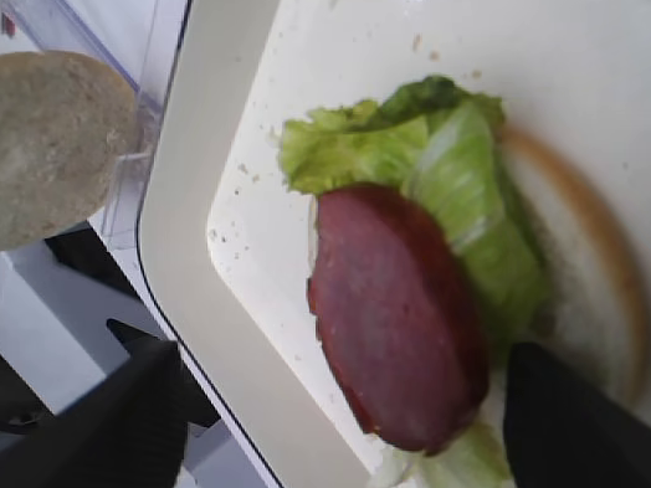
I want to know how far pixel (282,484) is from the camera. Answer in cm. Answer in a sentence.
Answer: The distance from the camera to pixel (282,484) is 20.1 cm.
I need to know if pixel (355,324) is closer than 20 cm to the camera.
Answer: Yes.
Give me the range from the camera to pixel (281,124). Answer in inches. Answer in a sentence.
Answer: Pixel (281,124) lies at roughly 7.5 in from the camera.
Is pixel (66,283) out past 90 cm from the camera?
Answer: No.
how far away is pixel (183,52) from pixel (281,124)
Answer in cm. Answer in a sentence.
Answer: Pixel (281,124) and pixel (183,52) sit about 3.6 cm from each other.
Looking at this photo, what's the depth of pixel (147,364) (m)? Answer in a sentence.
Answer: From where the picture was taken, pixel (147,364) is about 0.107 m away.
